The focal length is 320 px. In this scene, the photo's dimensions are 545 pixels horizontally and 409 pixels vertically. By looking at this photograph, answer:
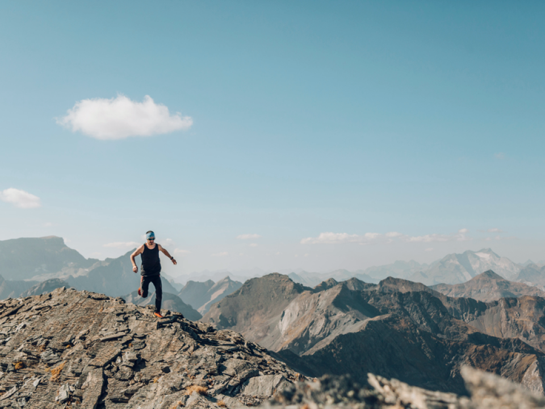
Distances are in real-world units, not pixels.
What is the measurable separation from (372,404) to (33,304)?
22.7 m

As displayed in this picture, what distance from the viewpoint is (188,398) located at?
10977mm

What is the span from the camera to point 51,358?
48.0 ft

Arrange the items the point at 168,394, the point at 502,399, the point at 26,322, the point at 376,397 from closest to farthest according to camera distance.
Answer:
1. the point at 502,399
2. the point at 376,397
3. the point at 168,394
4. the point at 26,322

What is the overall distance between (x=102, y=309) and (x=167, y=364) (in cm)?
701

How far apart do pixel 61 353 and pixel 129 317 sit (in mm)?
3331

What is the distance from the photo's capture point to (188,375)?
12.5 meters

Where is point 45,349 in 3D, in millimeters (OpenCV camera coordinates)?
(-10834, 6929, 15156)

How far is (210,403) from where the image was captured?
10617 mm

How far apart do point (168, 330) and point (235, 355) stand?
3614 millimetres

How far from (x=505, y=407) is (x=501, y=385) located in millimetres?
351

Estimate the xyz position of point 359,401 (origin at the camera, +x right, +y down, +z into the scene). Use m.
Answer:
(1.29, 2.91, 4.68)

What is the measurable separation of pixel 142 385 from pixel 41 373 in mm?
4934

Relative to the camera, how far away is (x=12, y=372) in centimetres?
1391

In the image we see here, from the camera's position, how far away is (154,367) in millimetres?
13453

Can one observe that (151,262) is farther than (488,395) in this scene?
Yes

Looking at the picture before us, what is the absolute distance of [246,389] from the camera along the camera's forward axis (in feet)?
38.9

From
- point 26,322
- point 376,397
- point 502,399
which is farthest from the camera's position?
point 26,322

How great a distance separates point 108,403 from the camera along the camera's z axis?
39.5 ft

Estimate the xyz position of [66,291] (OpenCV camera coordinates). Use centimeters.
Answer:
(-1368, 576, 2109)

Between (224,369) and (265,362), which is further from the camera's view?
(265,362)

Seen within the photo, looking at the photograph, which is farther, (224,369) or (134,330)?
(134,330)

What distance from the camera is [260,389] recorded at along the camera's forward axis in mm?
11836
